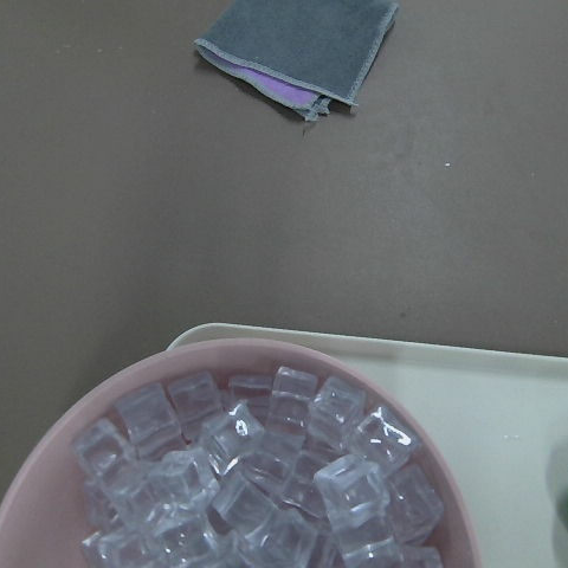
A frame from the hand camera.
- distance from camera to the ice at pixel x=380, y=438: 24.2 centimetres
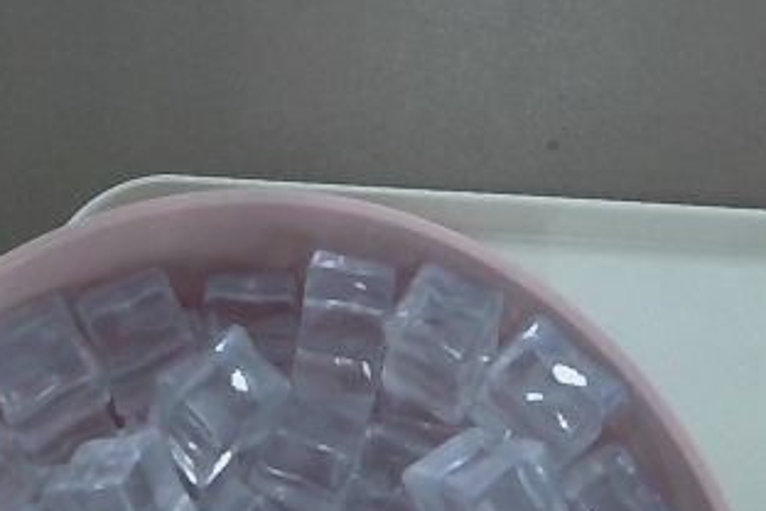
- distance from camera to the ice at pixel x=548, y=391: 23.5 centimetres
